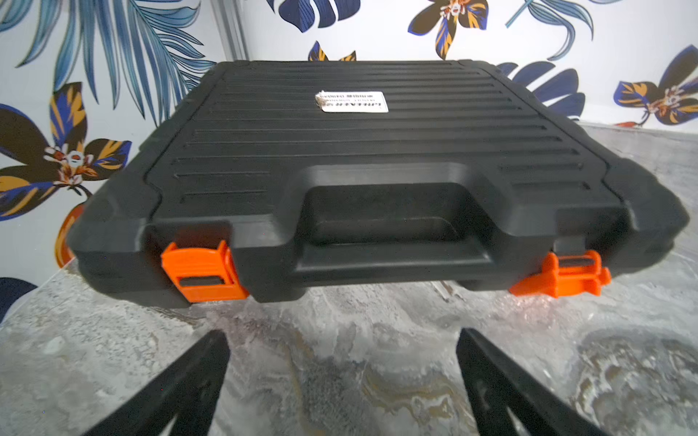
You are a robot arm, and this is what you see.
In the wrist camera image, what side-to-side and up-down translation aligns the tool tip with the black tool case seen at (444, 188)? Right: 68 millimeters, up: 25 millimeters
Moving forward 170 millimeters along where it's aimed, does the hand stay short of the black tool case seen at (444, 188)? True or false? False
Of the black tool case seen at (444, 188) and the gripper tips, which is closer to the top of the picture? The black tool case seen at (444, 188)
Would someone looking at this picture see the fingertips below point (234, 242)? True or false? True
